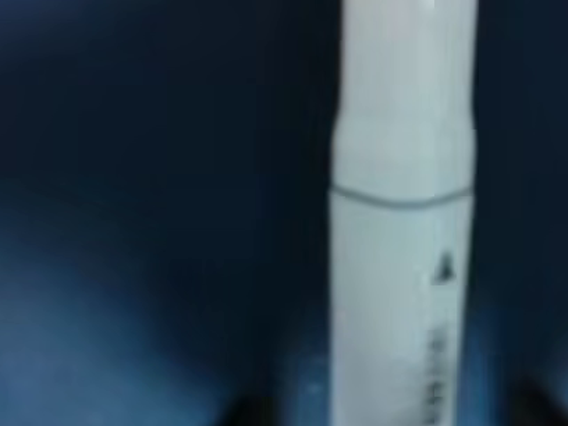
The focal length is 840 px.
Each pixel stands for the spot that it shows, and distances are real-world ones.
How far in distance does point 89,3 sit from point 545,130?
64mm

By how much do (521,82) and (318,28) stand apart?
2.9cm

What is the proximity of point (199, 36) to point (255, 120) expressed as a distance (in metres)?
0.01

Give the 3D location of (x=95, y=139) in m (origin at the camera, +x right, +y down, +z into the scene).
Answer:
(-0.026, -0.010, 0.121)

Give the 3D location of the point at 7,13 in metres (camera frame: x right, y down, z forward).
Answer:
(-0.036, -0.026, 0.116)

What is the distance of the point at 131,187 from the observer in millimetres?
124

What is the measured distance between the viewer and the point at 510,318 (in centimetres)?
12.8

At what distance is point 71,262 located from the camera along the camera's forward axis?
12.8cm

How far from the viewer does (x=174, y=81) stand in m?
0.12

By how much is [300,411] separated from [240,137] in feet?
0.15

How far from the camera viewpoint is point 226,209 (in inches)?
4.89

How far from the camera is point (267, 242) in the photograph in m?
0.13

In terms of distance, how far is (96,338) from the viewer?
13.2cm

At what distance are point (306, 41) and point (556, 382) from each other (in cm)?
6.6

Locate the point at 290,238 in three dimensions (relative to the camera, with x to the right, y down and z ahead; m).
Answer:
(0.001, 0.004, 0.125)

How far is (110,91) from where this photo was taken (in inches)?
4.68

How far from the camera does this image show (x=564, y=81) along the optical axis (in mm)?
116
